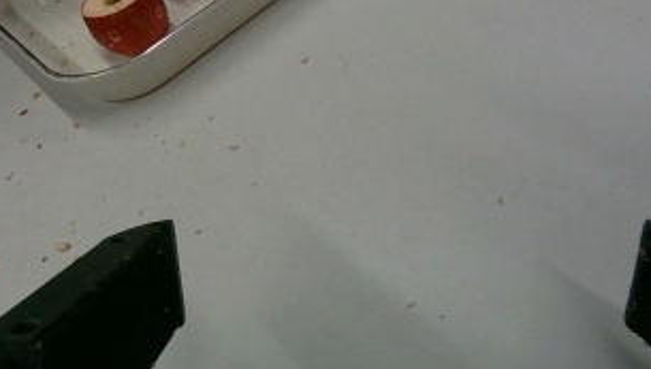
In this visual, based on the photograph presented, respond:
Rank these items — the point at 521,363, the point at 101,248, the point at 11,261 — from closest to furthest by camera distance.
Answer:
the point at 101,248
the point at 521,363
the point at 11,261

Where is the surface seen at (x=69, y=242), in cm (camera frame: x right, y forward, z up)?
(-8.0, 15.1, -1.8)

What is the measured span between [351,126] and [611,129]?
0.08 meters

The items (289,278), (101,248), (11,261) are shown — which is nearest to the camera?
(101,248)

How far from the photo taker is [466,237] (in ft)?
0.40

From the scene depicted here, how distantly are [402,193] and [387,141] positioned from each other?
20 mm

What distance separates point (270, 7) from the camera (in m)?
0.20

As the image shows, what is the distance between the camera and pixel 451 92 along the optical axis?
15.2 centimetres

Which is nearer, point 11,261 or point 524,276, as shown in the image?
point 524,276

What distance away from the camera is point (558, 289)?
0.11m

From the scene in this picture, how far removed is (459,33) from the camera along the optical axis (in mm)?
167

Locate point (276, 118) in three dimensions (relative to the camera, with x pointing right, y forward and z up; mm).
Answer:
(-17, 163, 23)

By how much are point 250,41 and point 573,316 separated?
15.2 centimetres

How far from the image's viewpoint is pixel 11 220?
0.16 meters

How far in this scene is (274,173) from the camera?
14.9cm

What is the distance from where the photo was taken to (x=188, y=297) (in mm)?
130

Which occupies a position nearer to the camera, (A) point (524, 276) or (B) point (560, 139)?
(A) point (524, 276)

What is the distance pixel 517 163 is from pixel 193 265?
3.85 inches

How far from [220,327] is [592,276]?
0.310ft

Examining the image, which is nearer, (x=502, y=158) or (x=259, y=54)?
(x=502, y=158)

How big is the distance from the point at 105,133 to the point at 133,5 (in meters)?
0.05

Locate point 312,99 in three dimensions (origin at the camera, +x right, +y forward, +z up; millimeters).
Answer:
(-4, 164, 30)

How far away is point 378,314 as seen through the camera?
0.11m
